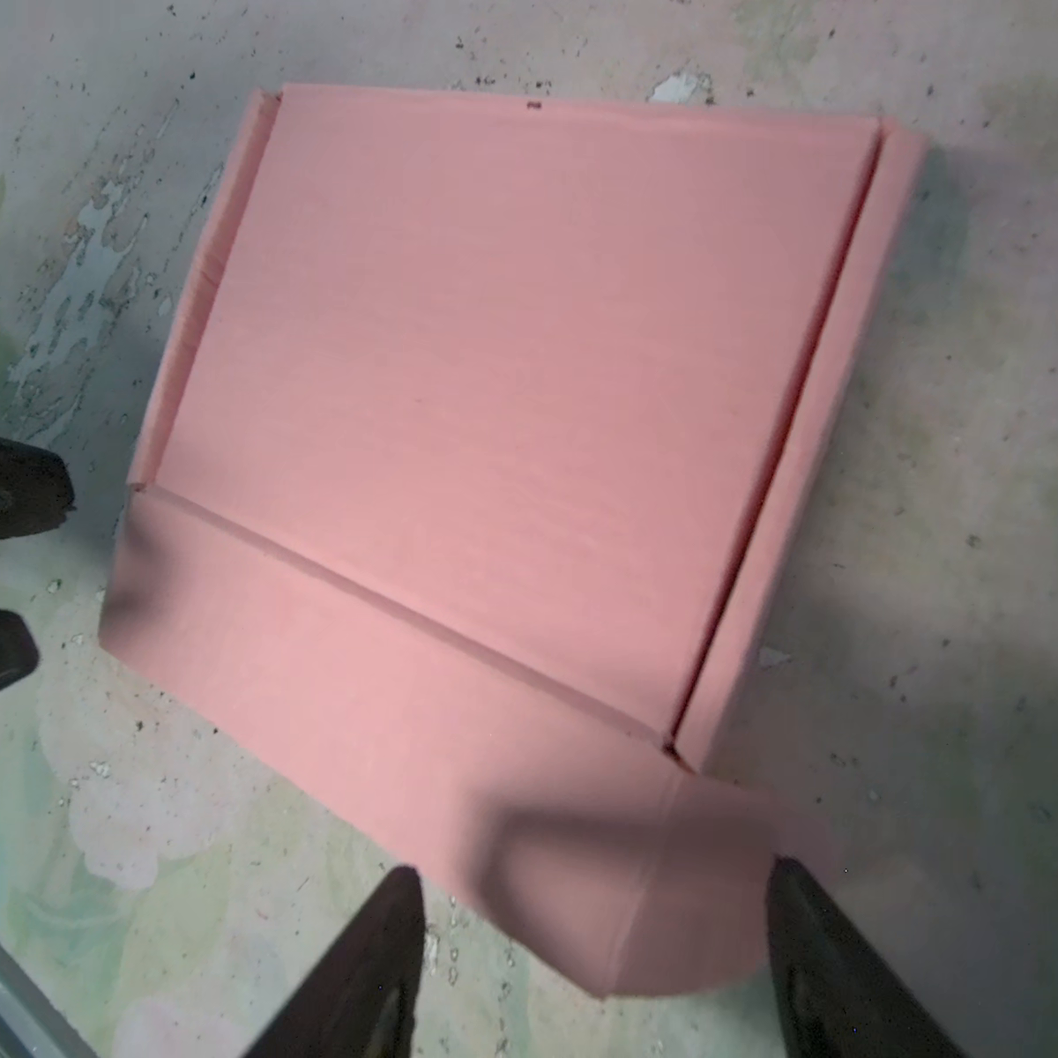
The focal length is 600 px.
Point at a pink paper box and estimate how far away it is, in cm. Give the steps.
Pixel: (522, 321)
Endpoints: (448, 889), (549, 100)
Size in pixels = sqrt((549 - 448)^2 + (889 - 100)^2) = 795 px
Physical size: about 14.4 cm
Depth = focal length * physical size / size in pixels = 600 * 14.4 / 795 = 10.9 cm
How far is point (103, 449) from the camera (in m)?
0.226
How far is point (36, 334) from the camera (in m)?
0.253
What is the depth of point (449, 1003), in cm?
14.7
